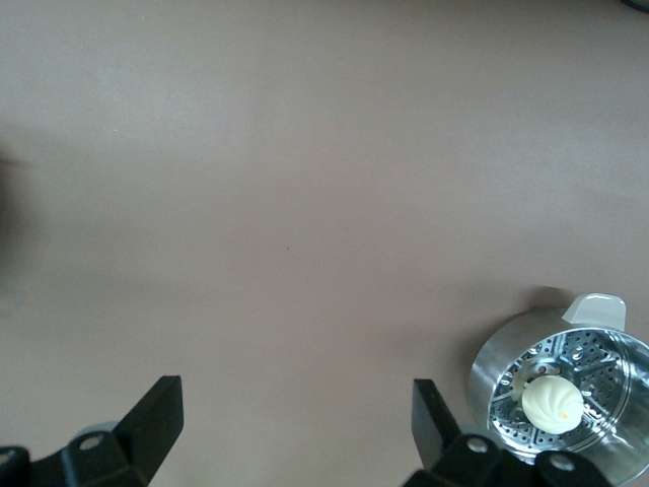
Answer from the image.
Q1. Does the steamer bowl near (563, 390) fall at a range of less than 100cm from the camera? Format: JSON
A1. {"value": true}

Q2. Tell me the distance from the camera to pixel (172, 19). Report lengths in centimetres. Format: JSON
A2. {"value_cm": 49.8}

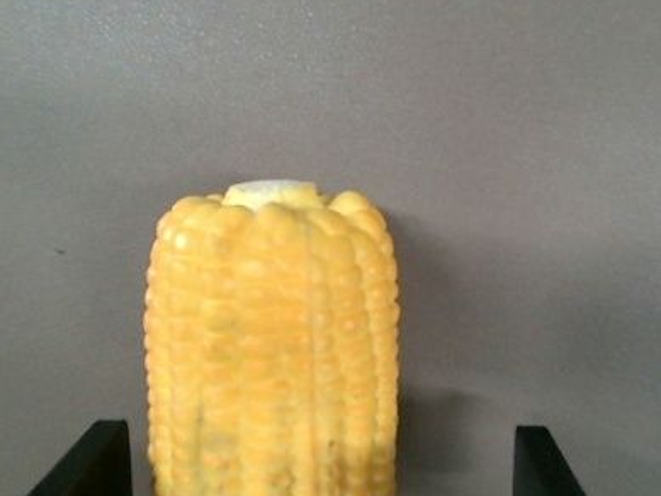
Q3. Does the corn near (274, 371) fall at a range of less than 19cm from the camera? Format: JSON
A3. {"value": true}

Q4. Tell me the distance from the camera to pixel (493, 333). Report lengths in centimetres. Format: JSON
A4. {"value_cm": 16.1}

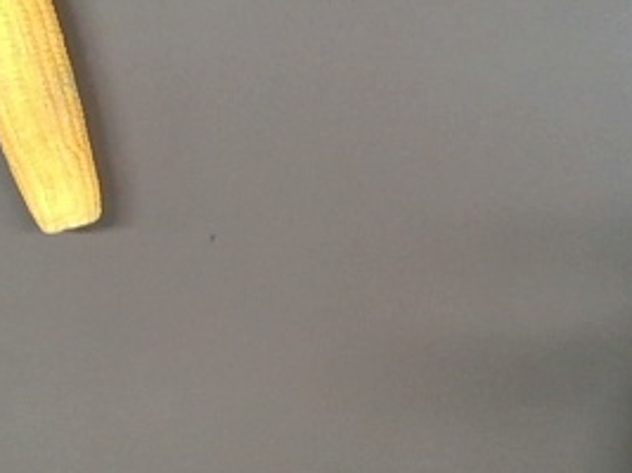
Q5. Does pixel (377, 258) fall at a range of less than 90cm from the camera? Format: JSON
A5. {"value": true}

Q6. Tell me the distance from the camera to pixel (559, 76). Report lengths in centimetres. Format: JSON
A6. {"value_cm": 53.3}

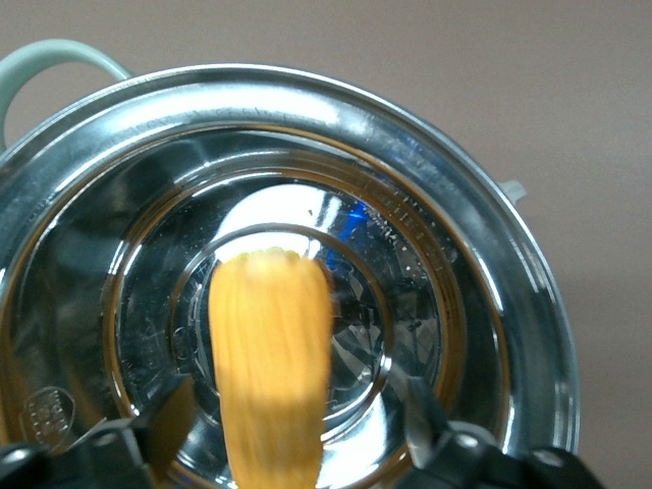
Q7. Does the corn near (271, 358) fall at a range of less than 8.2cm from the camera? Format: JSON
A7. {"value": false}

Q8. Tell me the distance from the camera to the pot near (489, 255). Report lengths in centimetres. Format: JSON
A8. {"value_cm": 13.9}

